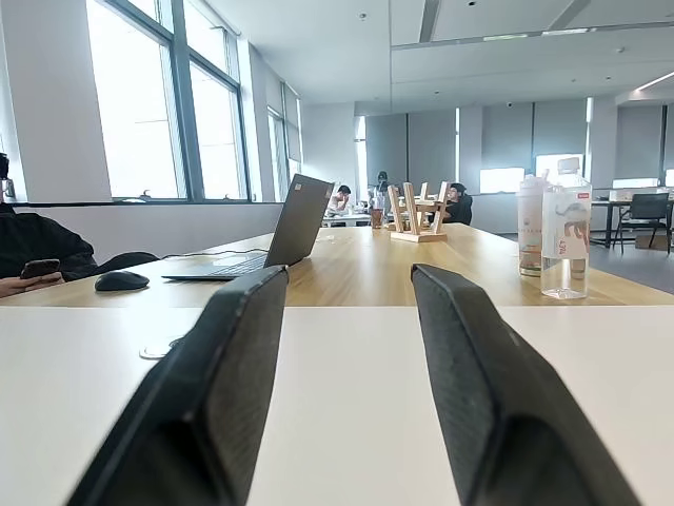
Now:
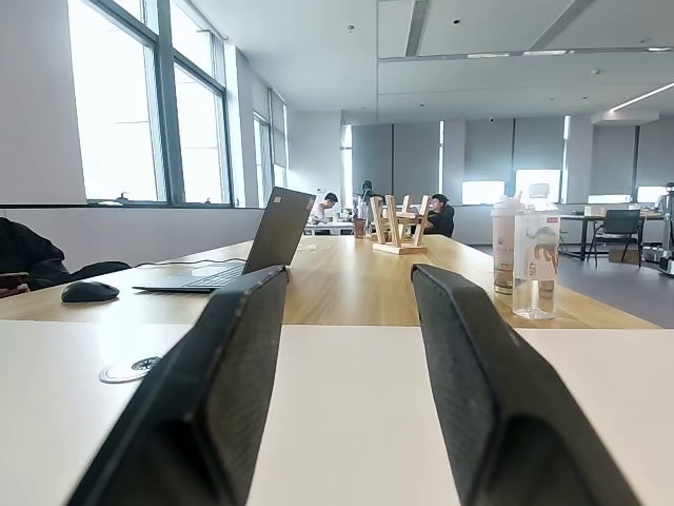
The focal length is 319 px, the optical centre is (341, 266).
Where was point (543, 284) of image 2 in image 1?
[575, 263]
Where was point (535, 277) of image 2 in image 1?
[566, 256]
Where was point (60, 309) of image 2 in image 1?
[94, 297]
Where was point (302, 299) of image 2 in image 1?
[325, 285]
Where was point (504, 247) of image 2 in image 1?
[531, 227]
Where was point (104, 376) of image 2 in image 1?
[144, 353]
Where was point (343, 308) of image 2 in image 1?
[365, 292]
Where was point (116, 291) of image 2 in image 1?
[146, 280]
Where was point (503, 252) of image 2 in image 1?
[530, 233]
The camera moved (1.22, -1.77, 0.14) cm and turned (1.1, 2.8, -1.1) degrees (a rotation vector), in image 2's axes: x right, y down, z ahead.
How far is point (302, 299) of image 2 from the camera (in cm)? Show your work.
Match in image 1: (325, 285)
Lens distortion: small
With the camera's turn undone = (325, 285) rotated by (-1.1, -2.8, 1.1) degrees = (309, 291)
Disparity in y = 291 - 299 = -8 px, too small to triangulate
Depth: about 67.8 cm
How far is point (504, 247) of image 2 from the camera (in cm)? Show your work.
Match in image 1: (531, 227)
Lens distortion: small
With the camera's turn undone = (531, 227) rotated by (-1.1, -2.8, 1.1) degrees = (511, 238)
Disparity in y = 238 - 247 = -9 px, too small to triangulate
Depth: about 62.2 cm
